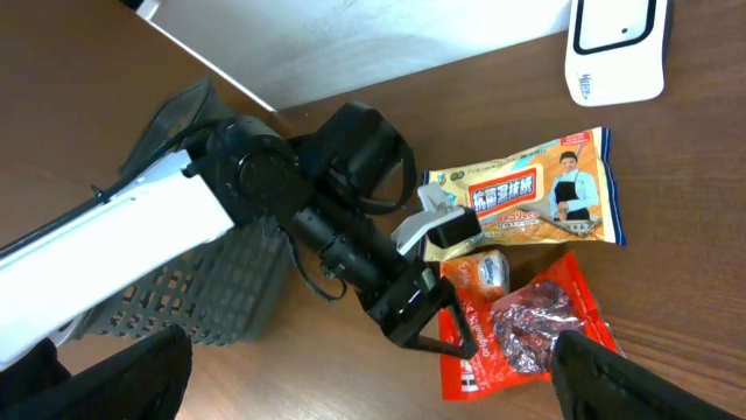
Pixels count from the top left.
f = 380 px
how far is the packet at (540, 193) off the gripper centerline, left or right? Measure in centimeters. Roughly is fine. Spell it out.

Eighteen centimetres right.

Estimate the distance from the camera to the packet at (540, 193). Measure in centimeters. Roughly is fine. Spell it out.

Forty centimetres.

